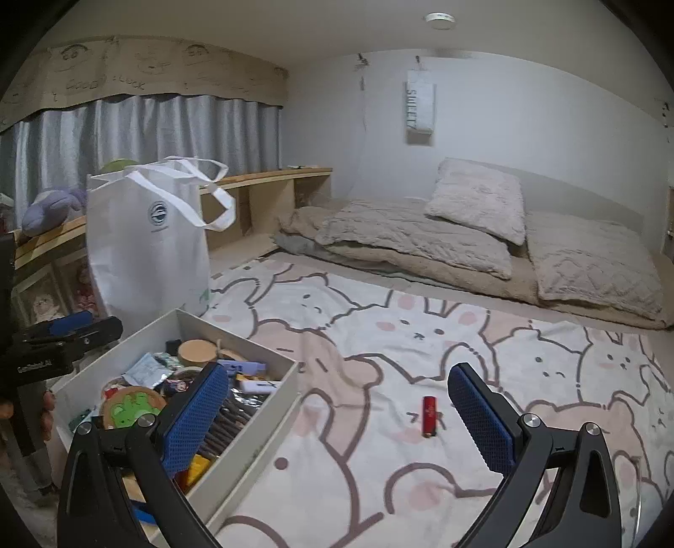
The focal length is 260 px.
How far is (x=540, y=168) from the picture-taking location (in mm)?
789

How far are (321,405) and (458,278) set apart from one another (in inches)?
22.53

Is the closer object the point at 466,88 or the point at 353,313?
the point at 353,313

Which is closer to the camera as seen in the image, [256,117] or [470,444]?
[470,444]

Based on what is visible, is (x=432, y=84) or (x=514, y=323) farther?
(x=432, y=84)

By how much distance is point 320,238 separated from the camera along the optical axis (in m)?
0.89

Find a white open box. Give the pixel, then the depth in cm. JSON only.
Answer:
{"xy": [269, 413], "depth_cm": 27.6}

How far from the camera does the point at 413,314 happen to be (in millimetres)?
627

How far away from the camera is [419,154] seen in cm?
102.8

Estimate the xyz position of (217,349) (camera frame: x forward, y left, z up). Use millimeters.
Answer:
(378, 196, -95)

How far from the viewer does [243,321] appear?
58.5cm

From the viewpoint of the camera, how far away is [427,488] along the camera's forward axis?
248 mm

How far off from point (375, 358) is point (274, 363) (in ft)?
0.73

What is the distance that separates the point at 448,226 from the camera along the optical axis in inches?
32.61

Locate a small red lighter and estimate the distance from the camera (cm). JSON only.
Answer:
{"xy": [429, 415], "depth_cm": 36.1}

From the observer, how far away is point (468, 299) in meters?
0.69

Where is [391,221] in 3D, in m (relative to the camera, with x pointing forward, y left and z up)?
(0.838, -0.173, 0.228)

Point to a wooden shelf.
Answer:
(261, 185)

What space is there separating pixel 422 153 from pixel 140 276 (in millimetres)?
1148

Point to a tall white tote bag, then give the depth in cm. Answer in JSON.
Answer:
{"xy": [147, 249], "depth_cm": 36.2}

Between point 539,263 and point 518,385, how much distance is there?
1.729 feet
